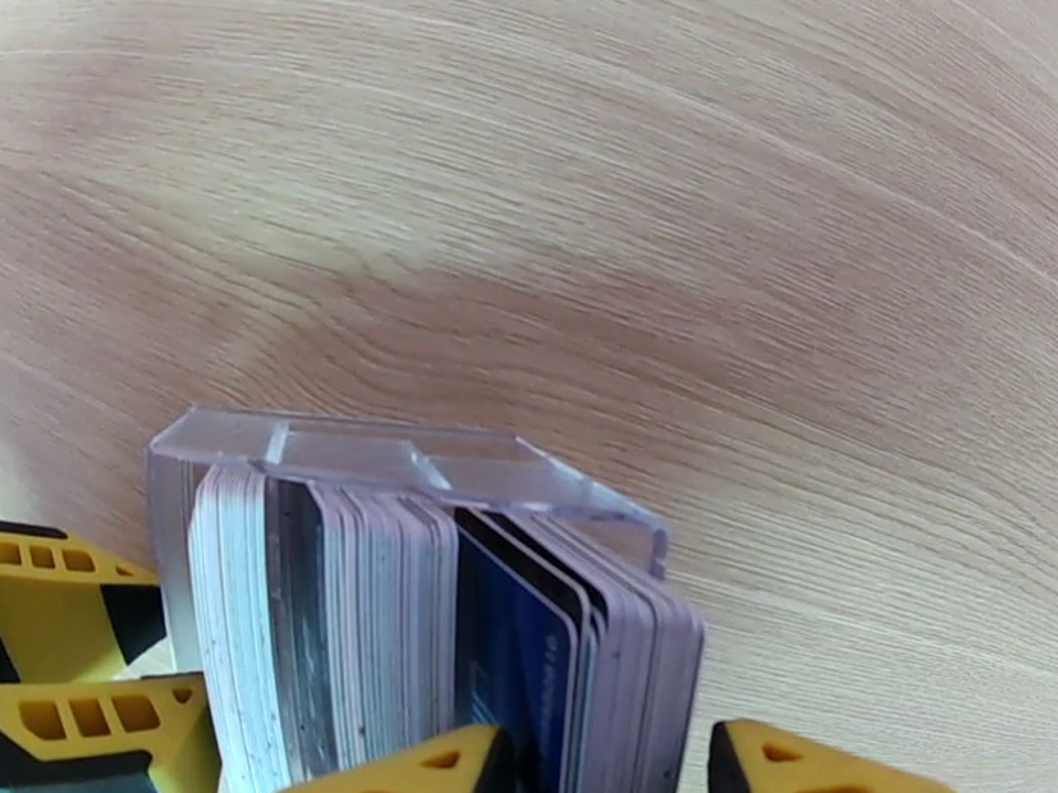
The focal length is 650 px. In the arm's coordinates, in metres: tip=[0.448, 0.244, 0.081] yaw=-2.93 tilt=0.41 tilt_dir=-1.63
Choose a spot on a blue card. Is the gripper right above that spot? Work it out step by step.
Blue card: pixel (516, 617)
Going straight down, the gripper lands at: (618, 751)
Gap right in the image ≈ -0.014 m
Gap up in the image ≈ 0.024 m
Image right, in the arm's axes = (cos(yaw), sin(yaw)) = (cos(-2.93), sin(-2.93)) = (-0.978, -0.210)
Image up, in the arm's axes = (-sin(yaw), cos(yaw)) = (0.210, -0.978)
Move = gap right * image right + gap up * image up = -0.014 * (-0.978, -0.210) + 0.024 * (0.210, -0.978) = (0.019, -0.021) m
Goal = tip + move = (0.448, 0.244) + (0.019, -0.021) = (0.467, 0.223) m
Length of the move = sqrt(0.019^2 + (-0.021)^2) = 0.028 m
Lined up (within 0.02 m)? 0.028 >= 0.02, so no
